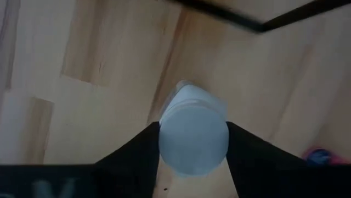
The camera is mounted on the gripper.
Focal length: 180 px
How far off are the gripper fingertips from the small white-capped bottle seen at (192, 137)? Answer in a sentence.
The small white-capped bottle seen at (192, 137) is located 0.015 m from the end effector's fingertips.
